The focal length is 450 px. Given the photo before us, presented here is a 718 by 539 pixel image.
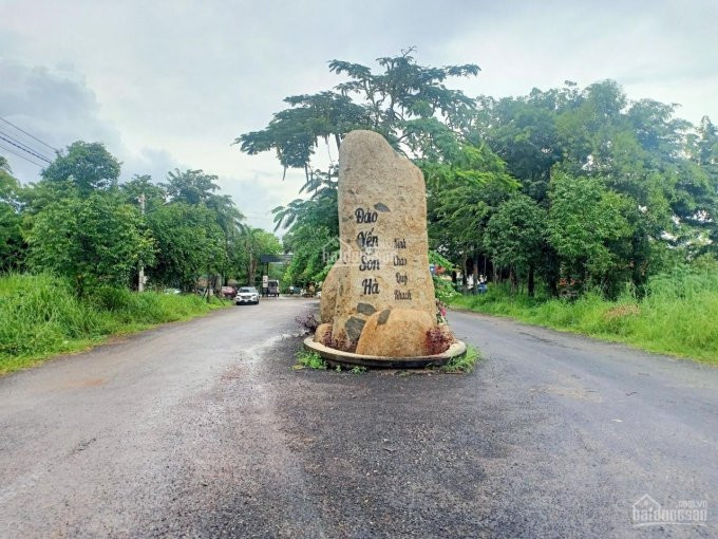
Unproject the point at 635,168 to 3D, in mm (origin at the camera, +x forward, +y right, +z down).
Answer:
(16203, 10017, -3658)

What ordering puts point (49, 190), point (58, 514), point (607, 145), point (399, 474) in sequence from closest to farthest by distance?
point (58, 514) → point (399, 474) → point (607, 145) → point (49, 190)

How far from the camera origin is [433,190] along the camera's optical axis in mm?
17766

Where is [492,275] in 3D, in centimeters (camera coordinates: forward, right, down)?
(3241, 969, 42)

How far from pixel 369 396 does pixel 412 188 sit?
13.6ft

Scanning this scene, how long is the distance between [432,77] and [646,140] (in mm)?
11751

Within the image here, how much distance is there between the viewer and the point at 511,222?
18047mm

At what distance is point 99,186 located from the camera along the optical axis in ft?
76.7

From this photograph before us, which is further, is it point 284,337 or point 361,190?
point 284,337

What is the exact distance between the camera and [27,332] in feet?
28.9

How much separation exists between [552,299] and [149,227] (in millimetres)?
17290

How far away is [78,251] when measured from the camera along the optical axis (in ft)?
38.4

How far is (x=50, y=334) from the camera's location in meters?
9.16

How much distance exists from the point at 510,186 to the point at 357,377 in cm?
768

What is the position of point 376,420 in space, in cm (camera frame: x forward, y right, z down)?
(439, 17, 148)

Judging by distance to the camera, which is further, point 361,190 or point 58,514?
point 361,190

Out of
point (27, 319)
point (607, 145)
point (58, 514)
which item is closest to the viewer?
point (58, 514)

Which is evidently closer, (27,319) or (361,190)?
(361,190)

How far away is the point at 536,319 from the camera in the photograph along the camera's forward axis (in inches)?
639

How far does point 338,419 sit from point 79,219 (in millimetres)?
10552

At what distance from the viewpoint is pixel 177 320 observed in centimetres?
1716

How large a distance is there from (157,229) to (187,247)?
1775 millimetres

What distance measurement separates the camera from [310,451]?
359 cm
